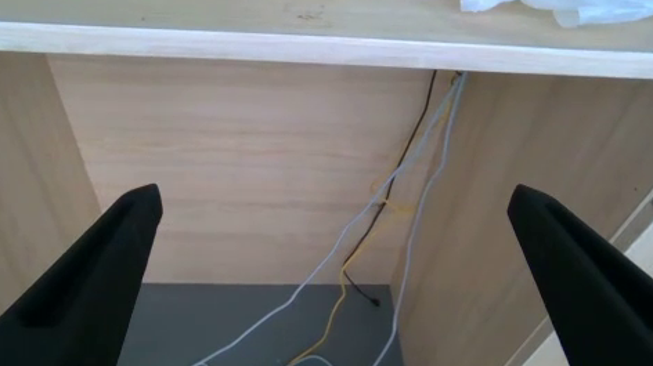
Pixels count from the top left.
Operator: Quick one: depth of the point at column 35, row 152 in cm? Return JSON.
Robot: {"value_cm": 78.8}
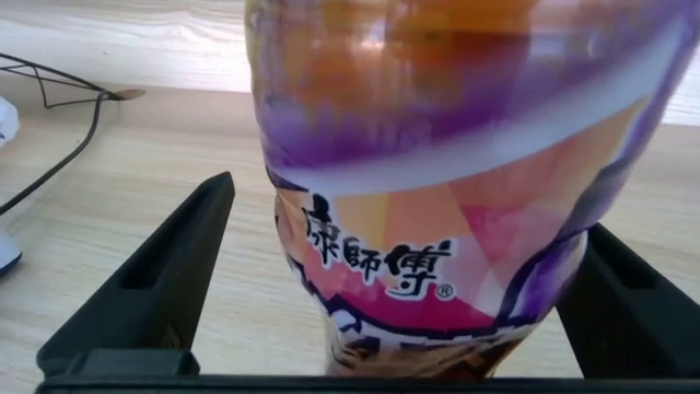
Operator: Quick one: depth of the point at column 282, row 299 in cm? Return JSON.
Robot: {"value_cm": 20.9}
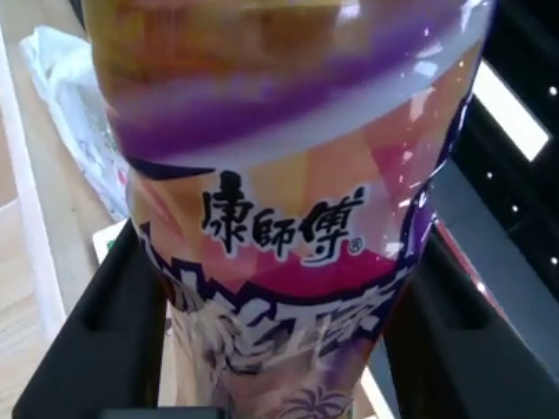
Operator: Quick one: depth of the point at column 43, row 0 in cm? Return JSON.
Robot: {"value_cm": 68.5}
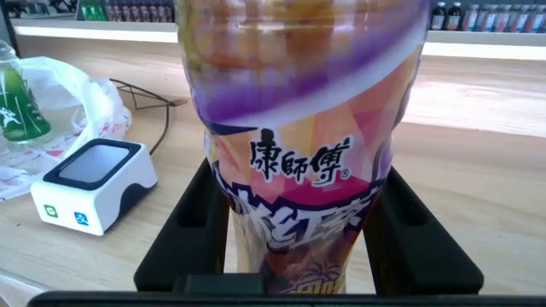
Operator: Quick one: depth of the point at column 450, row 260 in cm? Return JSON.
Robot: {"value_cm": 6.8}
